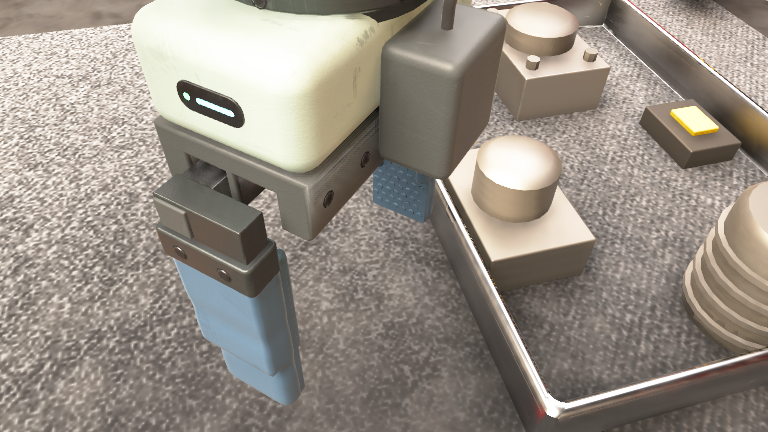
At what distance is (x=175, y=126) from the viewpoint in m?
0.145

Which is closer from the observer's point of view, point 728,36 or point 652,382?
point 652,382

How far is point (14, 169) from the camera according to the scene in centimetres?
55.9

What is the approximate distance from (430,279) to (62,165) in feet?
1.254

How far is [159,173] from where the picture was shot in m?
0.559

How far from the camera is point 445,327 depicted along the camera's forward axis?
0.442 m

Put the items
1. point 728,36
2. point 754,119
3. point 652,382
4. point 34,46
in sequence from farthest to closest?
1. point 728,36
2. point 34,46
3. point 754,119
4. point 652,382

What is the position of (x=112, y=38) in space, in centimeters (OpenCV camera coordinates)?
(-35.1, -22.9, 73.7)

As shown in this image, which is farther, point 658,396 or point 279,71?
point 658,396

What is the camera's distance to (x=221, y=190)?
0.484 feet

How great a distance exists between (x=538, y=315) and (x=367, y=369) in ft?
0.468

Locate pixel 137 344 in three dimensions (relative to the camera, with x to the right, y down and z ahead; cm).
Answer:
(-18.4, 9.6, 42.7)

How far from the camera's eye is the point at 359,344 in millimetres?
430

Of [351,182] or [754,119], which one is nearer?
[351,182]

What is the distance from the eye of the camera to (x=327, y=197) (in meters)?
0.141

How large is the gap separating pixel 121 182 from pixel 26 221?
8.6cm

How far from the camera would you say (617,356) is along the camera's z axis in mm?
426

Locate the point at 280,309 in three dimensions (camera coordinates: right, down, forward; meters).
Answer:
(-0.030, 0.027, 0.164)

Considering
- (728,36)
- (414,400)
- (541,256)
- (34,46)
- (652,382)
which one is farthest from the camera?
(728,36)

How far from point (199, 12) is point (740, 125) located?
627mm

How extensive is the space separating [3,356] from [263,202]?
0.233 m

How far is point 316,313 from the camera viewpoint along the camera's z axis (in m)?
0.448

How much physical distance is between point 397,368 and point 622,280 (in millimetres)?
207
